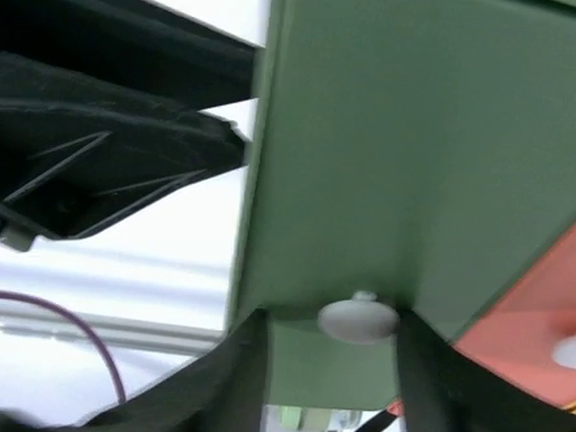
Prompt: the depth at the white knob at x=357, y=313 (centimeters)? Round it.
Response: ~13 cm

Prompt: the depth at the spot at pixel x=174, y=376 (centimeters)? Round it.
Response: ~9 cm

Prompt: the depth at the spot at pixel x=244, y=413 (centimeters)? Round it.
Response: ~10 cm

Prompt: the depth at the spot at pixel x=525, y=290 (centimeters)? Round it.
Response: ~13 cm

